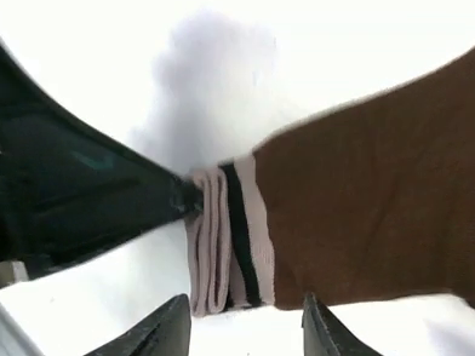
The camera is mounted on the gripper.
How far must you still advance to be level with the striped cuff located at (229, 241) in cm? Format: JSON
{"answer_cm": 6.8}
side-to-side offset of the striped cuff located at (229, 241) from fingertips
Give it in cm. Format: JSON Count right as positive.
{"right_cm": -1.1}
